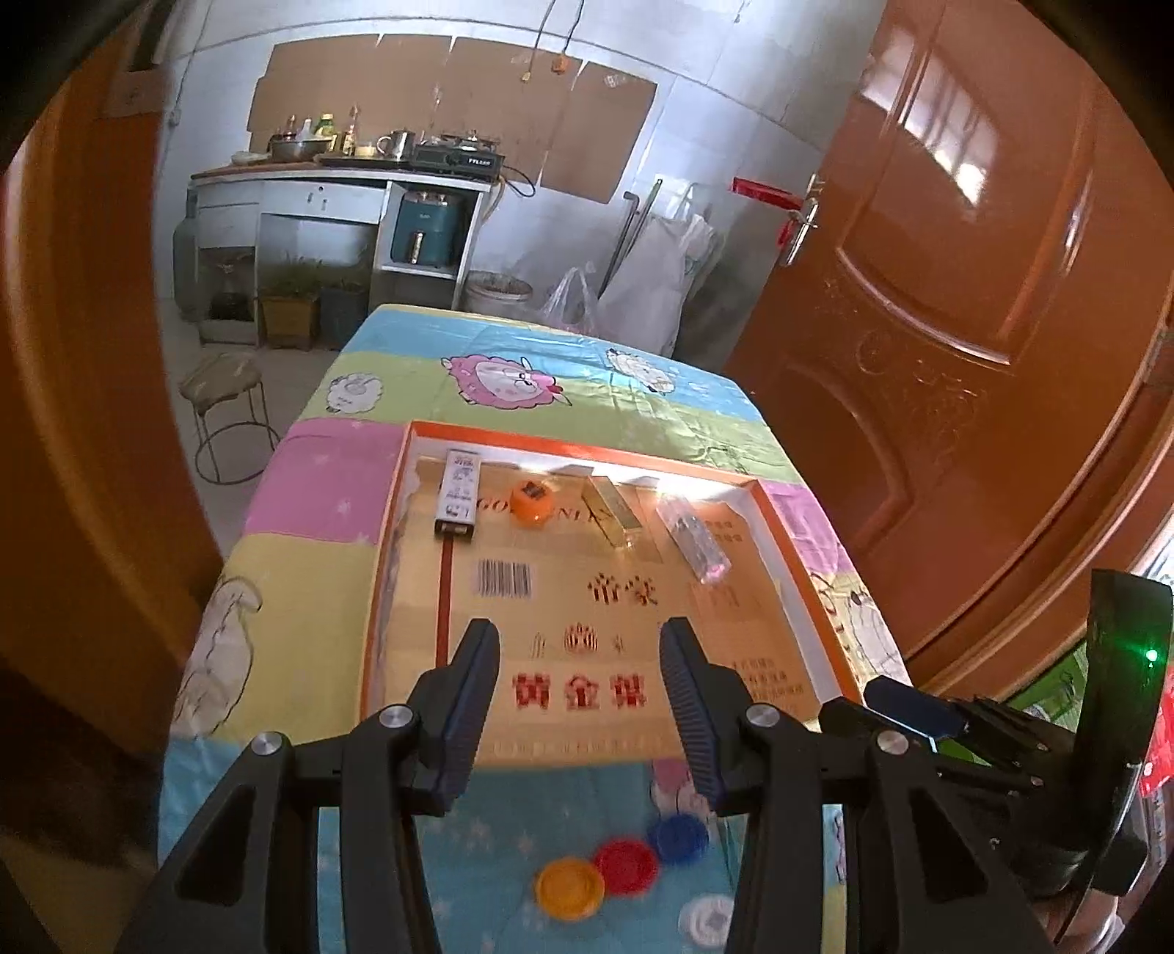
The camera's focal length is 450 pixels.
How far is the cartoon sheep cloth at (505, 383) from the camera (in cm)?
46.2
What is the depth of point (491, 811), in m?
0.17
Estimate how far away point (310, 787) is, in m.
0.06
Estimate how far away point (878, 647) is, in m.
0.33
